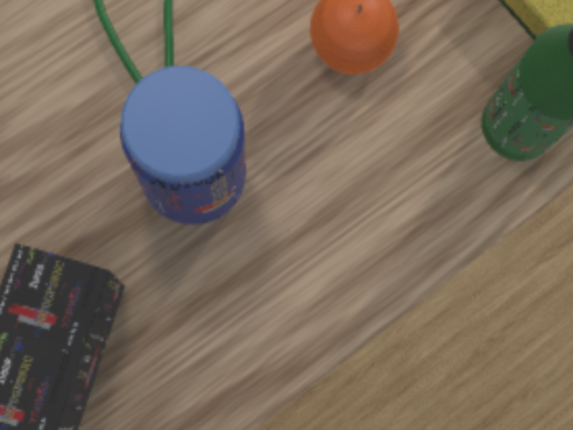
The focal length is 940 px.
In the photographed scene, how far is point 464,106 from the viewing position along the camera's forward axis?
70.3 cm

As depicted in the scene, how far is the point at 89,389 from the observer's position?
645 millimetres

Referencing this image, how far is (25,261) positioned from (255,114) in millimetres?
201

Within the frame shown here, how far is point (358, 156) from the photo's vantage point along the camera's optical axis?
27.26 inches

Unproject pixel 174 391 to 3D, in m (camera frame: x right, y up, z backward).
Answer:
(-0.078, -0.123, -0.653)

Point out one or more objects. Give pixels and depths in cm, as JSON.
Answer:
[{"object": "jar", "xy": [185, 143], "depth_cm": 55.6}]

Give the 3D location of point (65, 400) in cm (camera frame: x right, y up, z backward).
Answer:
(-13.5, -11.3, -57.6)

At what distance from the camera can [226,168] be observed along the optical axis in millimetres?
572

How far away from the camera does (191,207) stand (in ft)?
2.023

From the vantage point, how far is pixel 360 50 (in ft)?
2.153

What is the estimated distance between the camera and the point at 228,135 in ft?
1.829

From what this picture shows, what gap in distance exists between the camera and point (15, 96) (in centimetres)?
69.2

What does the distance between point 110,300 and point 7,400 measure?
0.304 ft
